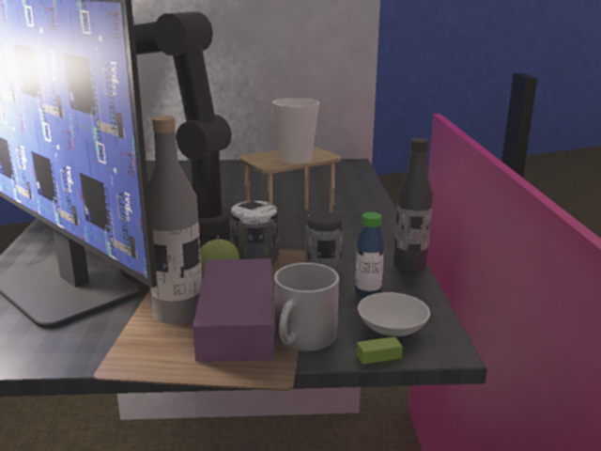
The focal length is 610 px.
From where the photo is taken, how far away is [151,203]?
0.846m

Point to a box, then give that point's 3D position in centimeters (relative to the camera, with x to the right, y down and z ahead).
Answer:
[235,311], at (-8.9, 11.7, 83.7)

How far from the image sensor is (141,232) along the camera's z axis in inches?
30.31

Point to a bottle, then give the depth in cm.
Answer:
[173, 231], 85.6 cm

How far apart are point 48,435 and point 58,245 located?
49.65 inches

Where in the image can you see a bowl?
(393, 313)

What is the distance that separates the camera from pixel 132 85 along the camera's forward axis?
2.277ft

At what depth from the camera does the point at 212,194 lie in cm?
121.4

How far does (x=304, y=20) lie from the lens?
1.624 m

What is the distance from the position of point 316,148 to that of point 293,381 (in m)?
0.642

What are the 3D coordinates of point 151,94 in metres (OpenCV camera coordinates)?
(-0.407, -0.358, 1.676)

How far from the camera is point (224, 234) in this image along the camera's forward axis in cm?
124.1

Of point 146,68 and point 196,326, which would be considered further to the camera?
point 146,68

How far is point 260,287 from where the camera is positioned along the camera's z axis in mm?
904

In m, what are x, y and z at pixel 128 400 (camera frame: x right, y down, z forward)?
(-0.575, 0.585, 2.046)

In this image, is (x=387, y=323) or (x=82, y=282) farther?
(x=82, y=282)

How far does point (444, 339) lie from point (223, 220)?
0.528m

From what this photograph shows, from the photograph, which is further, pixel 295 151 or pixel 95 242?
pixel 295 151

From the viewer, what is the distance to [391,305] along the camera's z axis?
0.946m

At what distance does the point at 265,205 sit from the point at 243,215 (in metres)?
0.062
